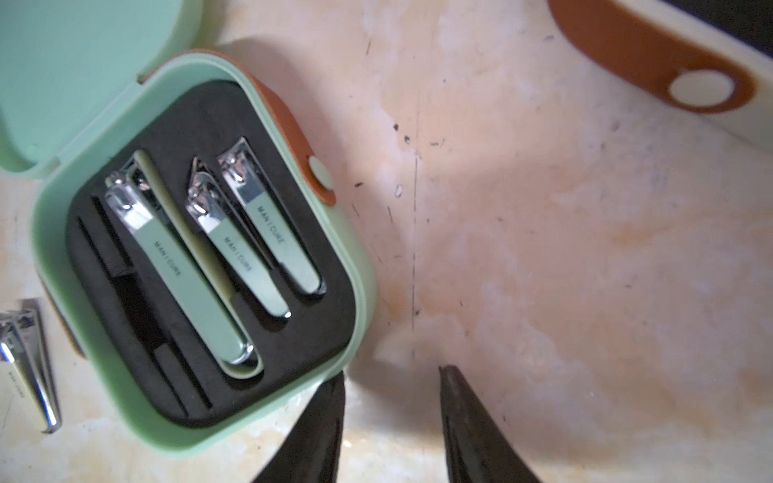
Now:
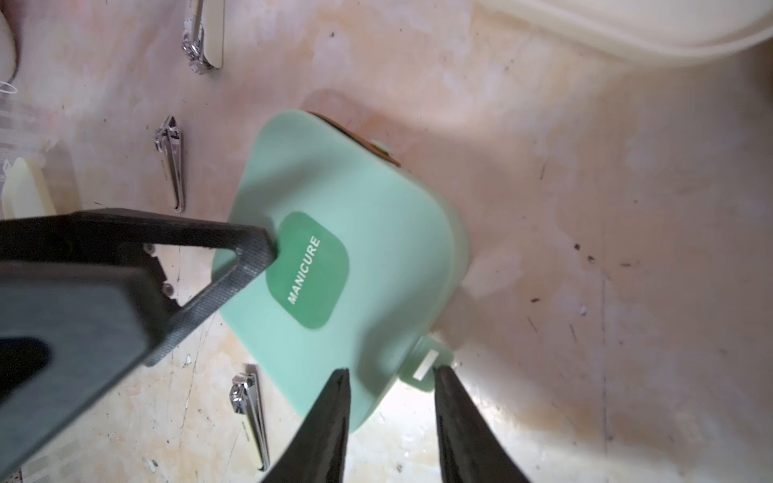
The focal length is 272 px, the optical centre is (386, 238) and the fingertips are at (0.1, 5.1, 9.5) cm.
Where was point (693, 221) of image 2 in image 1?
[484, 102]
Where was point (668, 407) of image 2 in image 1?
[460, 277]
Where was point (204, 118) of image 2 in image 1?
out of view
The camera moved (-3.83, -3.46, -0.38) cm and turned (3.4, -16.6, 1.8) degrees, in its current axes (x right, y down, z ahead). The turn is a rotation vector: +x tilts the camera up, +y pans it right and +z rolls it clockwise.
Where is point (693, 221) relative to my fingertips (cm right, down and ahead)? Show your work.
Same point in image 1: (484, 102)
Lens distortion: small
Without the rotation = (484, 102) rotated by (-3.4, 16.6, -1.8) degrees = (577, 97)
Shift in y = 97 - 221 = -124 px
Pixels from centre = 97 - 238 = -141 px
Depth = (focal length × move down - pixels from centre × move ahead) / shift = (272 × (-3.46) - (-141) × (-0.38)) / (-124) = (-941.12 - 53.58) / (-124) = -994.7 / (-124) = 8.0 cm
Right of the camera = (x - centre x) × depth / focal length = (693 - 386) × 8.0 / 272 = 9.0 cm
Down from the camera = (y - centre y) × depth / focal length = (221 - 238) × 8.0 / 272 = -0.5 cm
From the fingertips = (right, down, depth) - fingertips = (9.0, -0.5, 8.0) - (0.1, 5.1, 9.5) = (8.9, -5.6, -1.5) cm
Is that point where the fingertips would close? no
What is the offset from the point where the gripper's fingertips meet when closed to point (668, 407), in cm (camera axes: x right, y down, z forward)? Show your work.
Same point in image 1: (460, 277)
Lens distortion: small
Without the rotation = (460, 277) rotated by (-3.4, 16.6, -1.8) degrees = (558, 296)
Shift in y = 296 - 407 = -111 px
Pixels from centre = 296 - 238 = 58 px
Depth = (focal length × move down - pixels from centre × move ahead) / shift = (272 × (-3.46) - 58 × (-0.38)) / (-111) = (-941.12 - (-22.04)) / (-111) = -919.08 / (-111) = 8.3 cm
Right of the camera ≈ 8.6 cm
Down from the camera ≈ 4.8 cm
From the fingertips = (right, down, depth) - fingertips = (8.6, 4.8, 8.3) - (0.1, 5.1, 9.5) = (8.5, -0.3, -1.2) cm
Is that point where the fingertips would close? no
